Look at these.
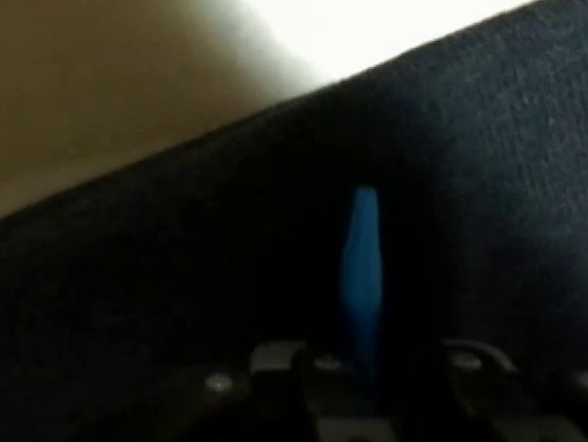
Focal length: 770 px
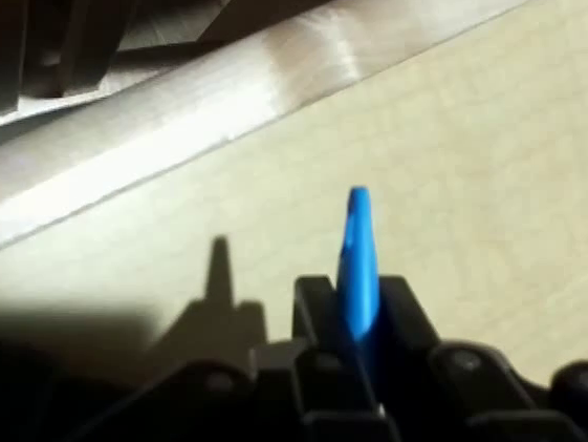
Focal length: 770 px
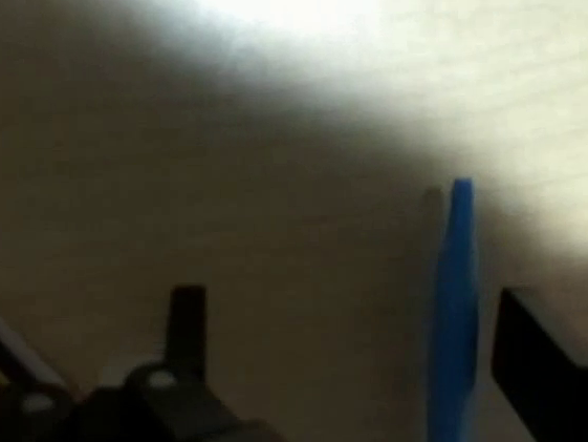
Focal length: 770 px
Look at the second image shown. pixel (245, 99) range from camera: 0.228m.
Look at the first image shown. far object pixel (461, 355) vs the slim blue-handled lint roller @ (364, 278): The slim blue-handled lint roller @ (364, 278).
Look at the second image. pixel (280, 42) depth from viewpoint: 0.237m.
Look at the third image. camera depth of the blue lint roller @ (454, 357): 0.180m.
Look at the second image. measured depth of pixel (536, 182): 0.274m.
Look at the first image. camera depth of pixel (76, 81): 0.170m.
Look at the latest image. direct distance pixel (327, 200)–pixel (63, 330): 0.067m.
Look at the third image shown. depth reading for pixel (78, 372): 0.169m.
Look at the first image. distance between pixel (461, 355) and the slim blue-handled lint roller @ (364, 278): 0.031m.
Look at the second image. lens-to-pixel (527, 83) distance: 0.272m.
